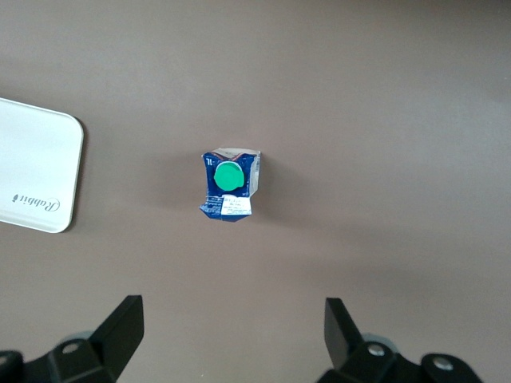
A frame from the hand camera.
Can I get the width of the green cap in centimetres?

3.3 cm

